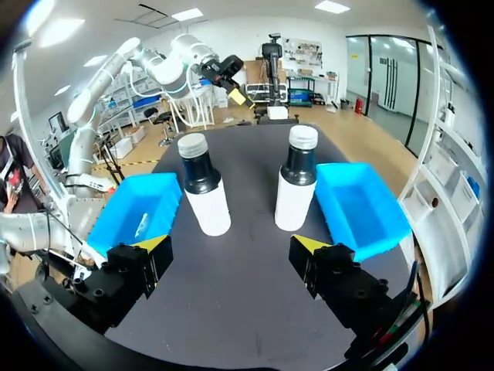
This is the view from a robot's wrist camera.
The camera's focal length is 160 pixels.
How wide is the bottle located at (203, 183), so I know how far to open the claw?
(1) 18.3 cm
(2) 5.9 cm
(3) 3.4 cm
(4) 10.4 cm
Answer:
2
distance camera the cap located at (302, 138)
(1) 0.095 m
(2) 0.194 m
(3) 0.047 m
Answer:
2
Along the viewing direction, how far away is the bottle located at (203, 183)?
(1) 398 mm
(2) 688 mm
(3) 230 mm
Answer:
3
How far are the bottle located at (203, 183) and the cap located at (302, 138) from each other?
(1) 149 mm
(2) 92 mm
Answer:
1
